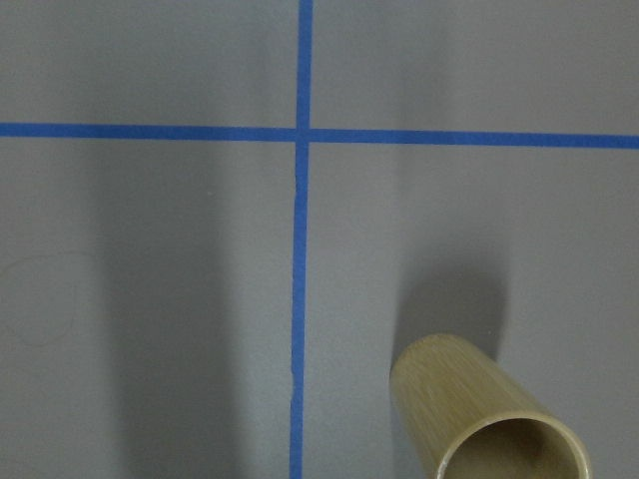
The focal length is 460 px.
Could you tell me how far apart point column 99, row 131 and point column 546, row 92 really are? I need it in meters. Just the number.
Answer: 0.328
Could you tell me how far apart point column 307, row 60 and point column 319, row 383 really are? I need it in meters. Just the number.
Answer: 0.244
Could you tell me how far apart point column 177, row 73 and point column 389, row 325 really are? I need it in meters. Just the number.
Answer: 0.245
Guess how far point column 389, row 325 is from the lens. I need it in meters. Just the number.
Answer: 0.358
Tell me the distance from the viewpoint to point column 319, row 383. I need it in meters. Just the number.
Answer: 0.362
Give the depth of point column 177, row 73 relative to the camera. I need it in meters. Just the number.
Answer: 0.331
